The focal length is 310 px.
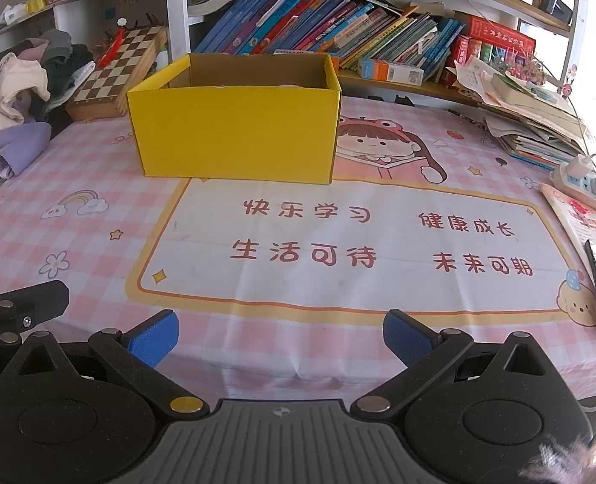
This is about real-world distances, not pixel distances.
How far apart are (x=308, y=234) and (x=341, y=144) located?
205mm

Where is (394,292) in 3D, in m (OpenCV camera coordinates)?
(0.084, 0.044, 0.266)

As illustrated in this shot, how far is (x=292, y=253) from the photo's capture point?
29.2cm

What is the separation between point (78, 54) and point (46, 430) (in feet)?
2.85

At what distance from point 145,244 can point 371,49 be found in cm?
64.6

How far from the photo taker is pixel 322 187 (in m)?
0.37

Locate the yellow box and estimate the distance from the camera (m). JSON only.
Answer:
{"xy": [235, 132], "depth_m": 0.326}

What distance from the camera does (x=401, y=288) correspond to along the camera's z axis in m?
0.27

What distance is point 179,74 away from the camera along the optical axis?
41.8 centimetres

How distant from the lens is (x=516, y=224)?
0.35m

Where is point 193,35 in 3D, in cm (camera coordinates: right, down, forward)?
(-24.1, -49.2, 61.1)

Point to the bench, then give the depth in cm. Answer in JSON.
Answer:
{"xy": [90, 247], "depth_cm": 27.9}

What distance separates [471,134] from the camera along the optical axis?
54.9 centimetres

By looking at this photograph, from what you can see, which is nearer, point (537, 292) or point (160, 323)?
point (160, 323)

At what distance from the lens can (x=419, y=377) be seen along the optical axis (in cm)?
6.6

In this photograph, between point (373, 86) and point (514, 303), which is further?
point (373, 86)

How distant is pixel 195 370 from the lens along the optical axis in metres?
0.21

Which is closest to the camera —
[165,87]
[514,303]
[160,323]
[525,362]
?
[525,362]

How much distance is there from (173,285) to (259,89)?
0.672 ft
